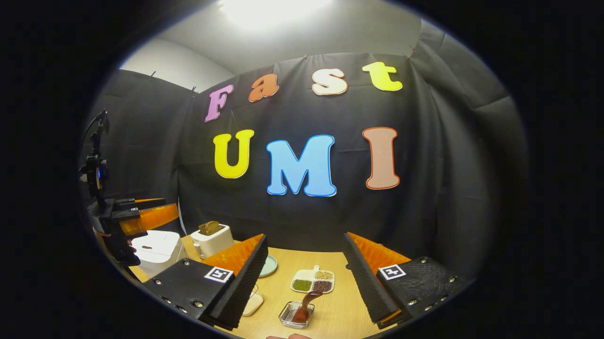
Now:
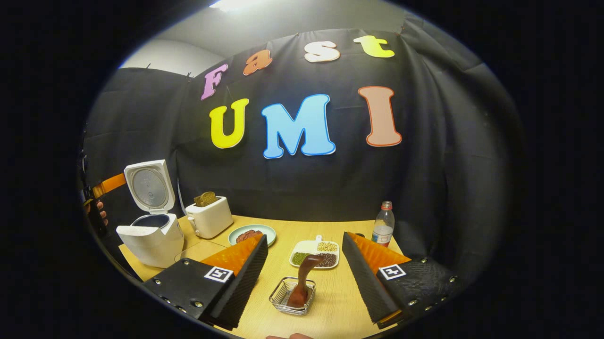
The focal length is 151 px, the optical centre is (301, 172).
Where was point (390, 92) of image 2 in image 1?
[394, 133]
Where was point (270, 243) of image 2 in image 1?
[271, 270]
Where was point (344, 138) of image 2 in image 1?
[345, 180]
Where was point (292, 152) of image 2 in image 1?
[295, 191]
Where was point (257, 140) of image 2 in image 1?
[261, 174]
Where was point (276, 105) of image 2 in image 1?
[281, 142]
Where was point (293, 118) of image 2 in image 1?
[298, 158]
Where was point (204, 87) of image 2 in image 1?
[208, 108]
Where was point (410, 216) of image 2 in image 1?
[401, 248]
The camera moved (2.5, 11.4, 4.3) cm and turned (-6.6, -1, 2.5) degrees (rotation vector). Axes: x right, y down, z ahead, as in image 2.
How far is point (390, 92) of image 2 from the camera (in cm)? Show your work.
Same point in image 1: (394, 133)
Lens distortion: too large to triangulate
Depth ≈ 47.5 cm
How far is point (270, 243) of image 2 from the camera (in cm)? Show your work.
Same point in image 1: (271, 270)
Lens distortion: too large to triangulate
Depth ≈ 50.5 cm
